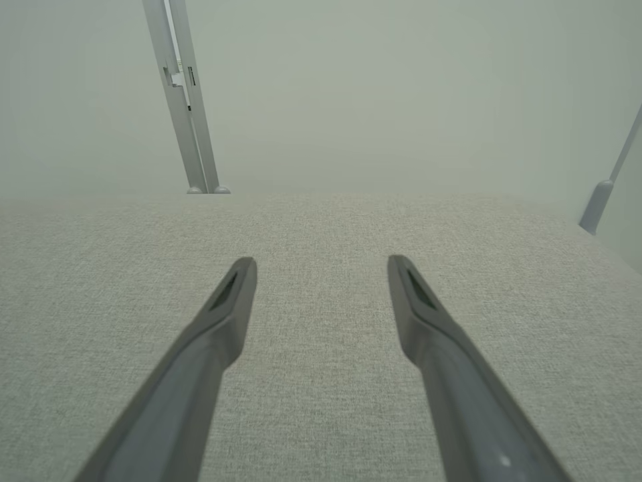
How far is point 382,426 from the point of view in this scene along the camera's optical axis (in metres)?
0.190

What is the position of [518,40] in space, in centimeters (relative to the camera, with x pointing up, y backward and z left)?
(39.4, -64.8, -38.8)

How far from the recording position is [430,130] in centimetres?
74.1

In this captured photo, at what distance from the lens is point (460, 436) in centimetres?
6.1

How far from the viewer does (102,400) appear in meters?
0.197

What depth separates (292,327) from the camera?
0.803 ft

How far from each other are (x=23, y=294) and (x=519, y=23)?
2.861 feet

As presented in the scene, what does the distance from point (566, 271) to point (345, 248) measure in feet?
0.681

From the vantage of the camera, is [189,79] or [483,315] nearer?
[483,315]

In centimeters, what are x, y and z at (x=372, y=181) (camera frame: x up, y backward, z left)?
(14.2, -80.3, -12.4)

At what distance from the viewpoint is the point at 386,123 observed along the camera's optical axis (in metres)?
0.731

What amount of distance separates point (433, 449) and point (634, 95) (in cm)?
91.9

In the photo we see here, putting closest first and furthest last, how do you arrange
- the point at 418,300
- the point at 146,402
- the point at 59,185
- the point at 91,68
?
the point at 146,402 < the point at 418,300 < the point at 91,68 < the point at 59,185

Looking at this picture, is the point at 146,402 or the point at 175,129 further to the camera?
the point at 175,129

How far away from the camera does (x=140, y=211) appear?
1.333ft

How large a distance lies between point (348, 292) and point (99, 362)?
18.8 centimetres

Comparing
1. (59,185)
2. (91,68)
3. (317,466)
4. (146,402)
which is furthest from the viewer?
(59,185)

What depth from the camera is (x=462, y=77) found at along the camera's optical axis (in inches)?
26.91

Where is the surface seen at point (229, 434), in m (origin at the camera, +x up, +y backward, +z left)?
(-0.109, -0.184, 0.052)

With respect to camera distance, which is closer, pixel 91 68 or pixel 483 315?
pixel 483 315

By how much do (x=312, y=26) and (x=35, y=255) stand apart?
23.45 inches

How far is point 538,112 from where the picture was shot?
0.725 metres

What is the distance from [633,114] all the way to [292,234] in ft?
2.828
